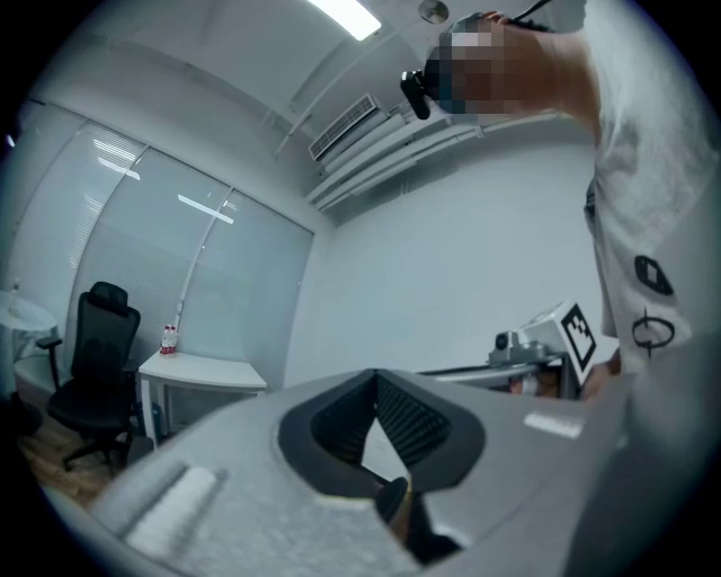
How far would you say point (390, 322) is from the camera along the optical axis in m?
1.390

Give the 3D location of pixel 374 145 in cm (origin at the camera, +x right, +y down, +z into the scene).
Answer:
(9.3, -135.6, 134.5)

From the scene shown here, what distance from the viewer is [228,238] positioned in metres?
1.507

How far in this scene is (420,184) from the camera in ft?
5.460

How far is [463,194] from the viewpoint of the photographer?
129.2 centimetres

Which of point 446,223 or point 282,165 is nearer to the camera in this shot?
point 446,223

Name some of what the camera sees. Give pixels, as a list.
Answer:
- white table (203, 371)

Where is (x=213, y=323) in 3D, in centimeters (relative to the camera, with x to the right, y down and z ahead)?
(-152.3, 36.8, 135.8)

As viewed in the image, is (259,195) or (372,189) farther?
(372,189)

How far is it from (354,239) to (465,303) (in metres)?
1.500

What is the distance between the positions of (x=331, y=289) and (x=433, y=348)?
1.362m

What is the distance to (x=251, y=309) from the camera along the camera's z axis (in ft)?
5.466

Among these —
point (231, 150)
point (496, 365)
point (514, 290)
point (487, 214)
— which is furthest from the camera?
point (231, 150)

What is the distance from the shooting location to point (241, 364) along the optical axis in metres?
1.341

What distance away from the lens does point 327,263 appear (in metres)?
2.332

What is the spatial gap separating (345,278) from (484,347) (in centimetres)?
151.4

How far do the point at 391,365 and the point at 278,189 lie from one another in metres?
2.441

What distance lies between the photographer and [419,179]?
169.8 cm
